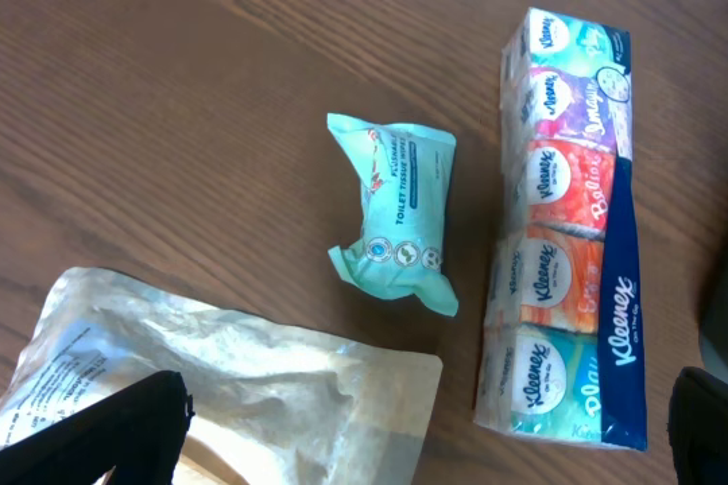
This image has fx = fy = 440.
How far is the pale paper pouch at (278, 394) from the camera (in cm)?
22.5
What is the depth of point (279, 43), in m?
0.33
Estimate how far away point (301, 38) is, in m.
0.33
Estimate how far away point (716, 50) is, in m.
0.37
